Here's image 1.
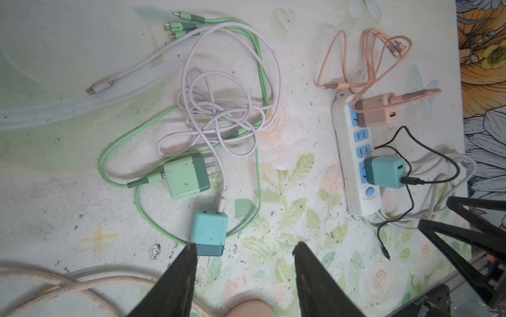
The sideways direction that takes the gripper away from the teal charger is left.
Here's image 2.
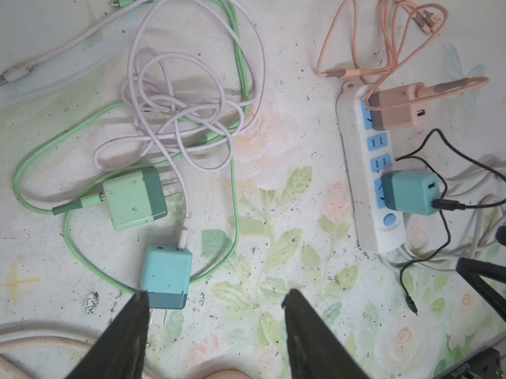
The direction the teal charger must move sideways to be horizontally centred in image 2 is left.
